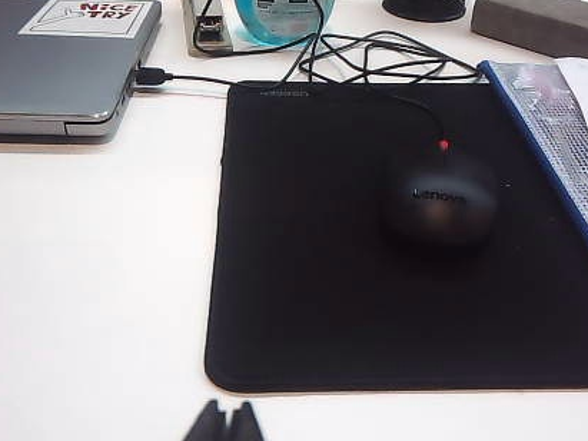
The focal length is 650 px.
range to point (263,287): 31.2 centimetres
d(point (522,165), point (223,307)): 21.8 centimetres
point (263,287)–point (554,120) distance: 23.4 centimetres
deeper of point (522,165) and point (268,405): Point (522,165)
